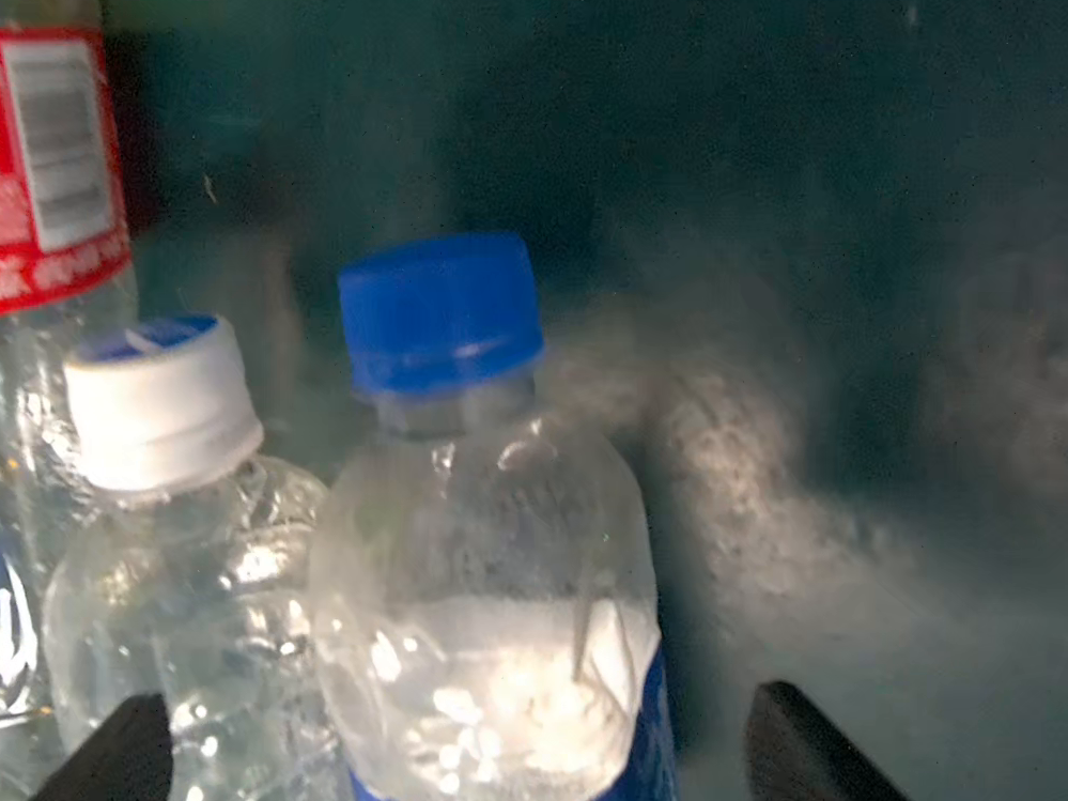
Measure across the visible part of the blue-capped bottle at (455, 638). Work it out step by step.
Real size ≈ 5.0 cm
Edge pixels: (318, 657), (655, 611)
Size in the image = √((655 − 318)² + (657 − 611)²) = 340 px
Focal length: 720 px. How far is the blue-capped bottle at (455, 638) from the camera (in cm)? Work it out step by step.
Depth = focal length × real size / size in the image = 720 × 5.0 / 340 = 10.6 cm
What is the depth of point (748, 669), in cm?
13.2
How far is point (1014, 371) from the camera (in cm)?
10.1
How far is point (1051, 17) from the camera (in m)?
0.089
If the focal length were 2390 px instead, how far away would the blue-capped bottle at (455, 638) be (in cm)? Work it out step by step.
Depth = focal length × real size / size in the image = 2390 × 5.0 / 340 = 35.1 cm
